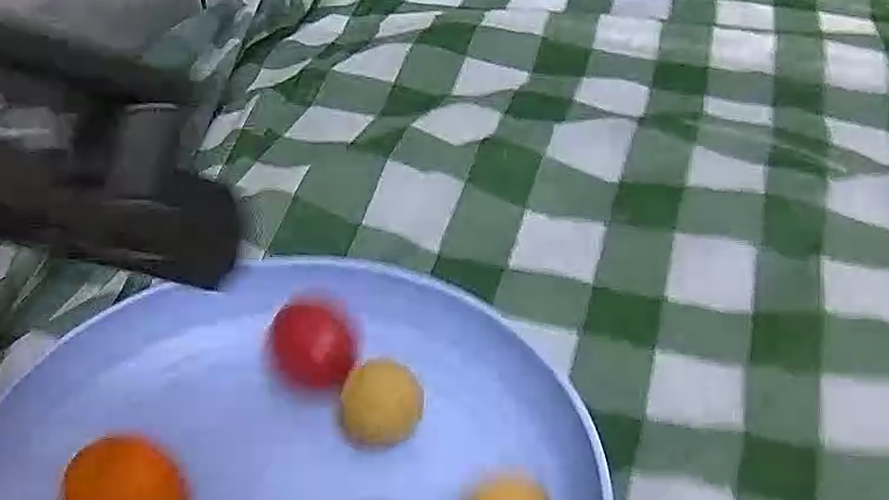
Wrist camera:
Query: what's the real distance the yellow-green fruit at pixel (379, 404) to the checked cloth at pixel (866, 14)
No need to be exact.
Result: 38 centimetres
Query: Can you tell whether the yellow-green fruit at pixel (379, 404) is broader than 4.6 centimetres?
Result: No
